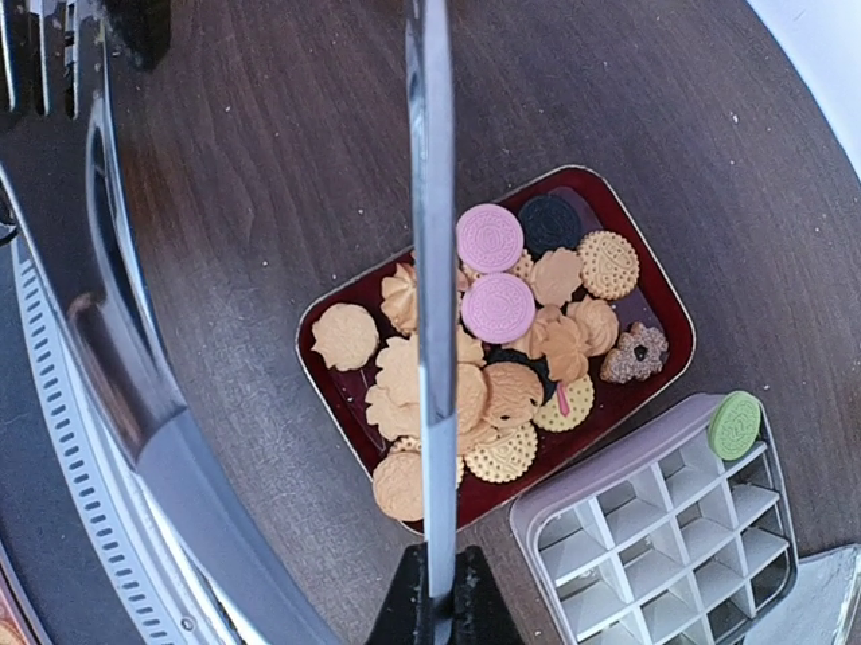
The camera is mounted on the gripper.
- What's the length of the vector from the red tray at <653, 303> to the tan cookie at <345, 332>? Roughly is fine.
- 8 inches.
